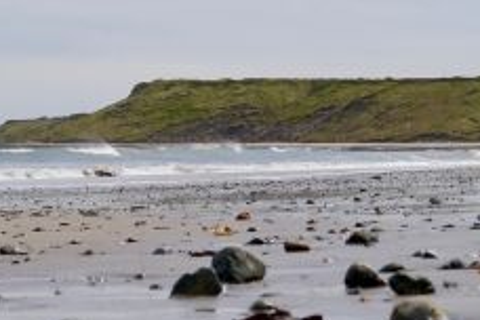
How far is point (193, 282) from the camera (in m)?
9.492
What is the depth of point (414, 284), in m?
9.242
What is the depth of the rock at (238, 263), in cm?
1021.9
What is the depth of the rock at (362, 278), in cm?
966.4
